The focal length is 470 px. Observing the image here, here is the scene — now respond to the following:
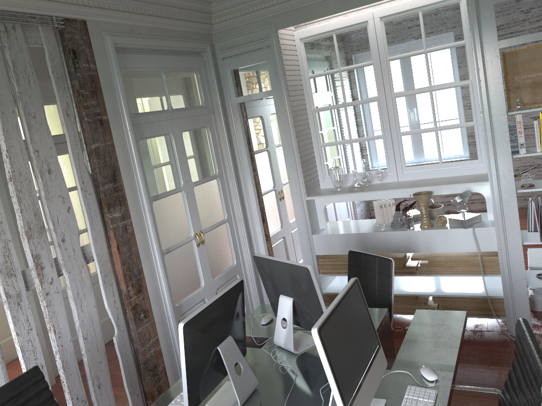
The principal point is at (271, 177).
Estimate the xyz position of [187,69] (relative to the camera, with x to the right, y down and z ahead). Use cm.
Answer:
(-70, -91, 396)

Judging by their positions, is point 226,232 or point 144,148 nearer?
point 144,148

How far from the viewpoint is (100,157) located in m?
3.00

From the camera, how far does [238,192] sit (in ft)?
14.2

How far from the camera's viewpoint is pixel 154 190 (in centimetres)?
348

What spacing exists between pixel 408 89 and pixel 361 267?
1593mm

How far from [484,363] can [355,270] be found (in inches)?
43.5

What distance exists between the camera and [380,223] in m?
4.11

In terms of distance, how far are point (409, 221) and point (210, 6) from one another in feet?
8.06

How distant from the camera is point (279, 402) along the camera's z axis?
206cm

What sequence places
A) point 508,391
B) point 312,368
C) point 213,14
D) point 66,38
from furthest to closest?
1. point 213,14
2. point 66,38
3. point 312,368
4. point 508,391

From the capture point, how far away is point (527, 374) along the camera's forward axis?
1.62 metres

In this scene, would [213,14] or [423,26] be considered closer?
[423,26]

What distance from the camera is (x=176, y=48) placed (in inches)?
149

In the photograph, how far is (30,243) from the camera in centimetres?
257

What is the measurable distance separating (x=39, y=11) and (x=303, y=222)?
8.47ft

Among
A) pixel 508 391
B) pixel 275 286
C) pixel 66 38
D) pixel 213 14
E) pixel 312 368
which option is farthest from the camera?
pixel 213 14

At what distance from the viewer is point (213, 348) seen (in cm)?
205

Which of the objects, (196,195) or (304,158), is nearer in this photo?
(196,195)

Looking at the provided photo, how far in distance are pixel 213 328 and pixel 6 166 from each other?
1445 millimetres

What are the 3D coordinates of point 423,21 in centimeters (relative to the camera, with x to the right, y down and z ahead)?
(122, -125, 375)

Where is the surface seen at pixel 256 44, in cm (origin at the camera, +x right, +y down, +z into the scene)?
(-13, -114, 404)

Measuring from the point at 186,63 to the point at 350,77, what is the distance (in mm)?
1417
